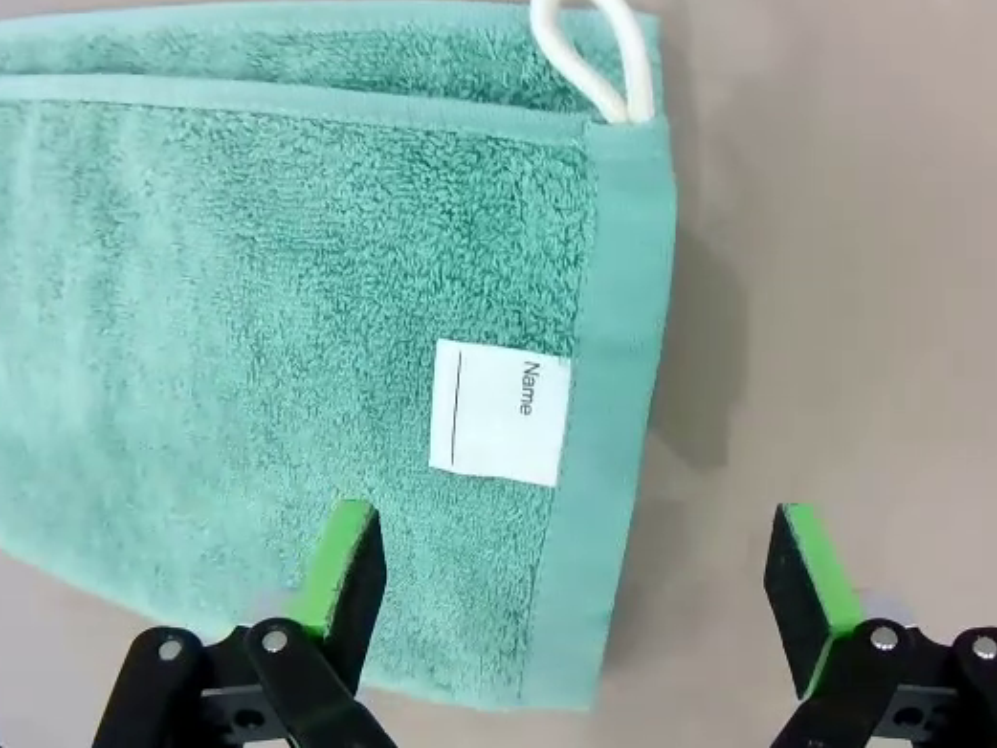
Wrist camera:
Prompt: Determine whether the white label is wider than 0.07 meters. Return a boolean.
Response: false

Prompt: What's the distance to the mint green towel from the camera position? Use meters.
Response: 0.160 meters

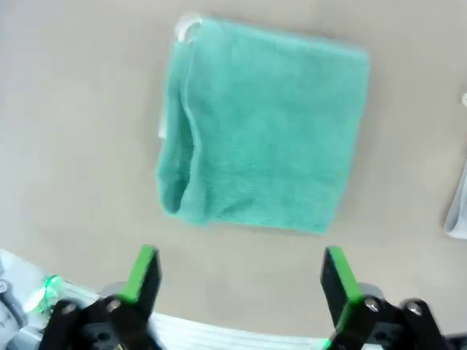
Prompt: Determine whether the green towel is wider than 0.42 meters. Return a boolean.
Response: false

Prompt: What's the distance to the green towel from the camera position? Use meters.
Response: 0.255 meters

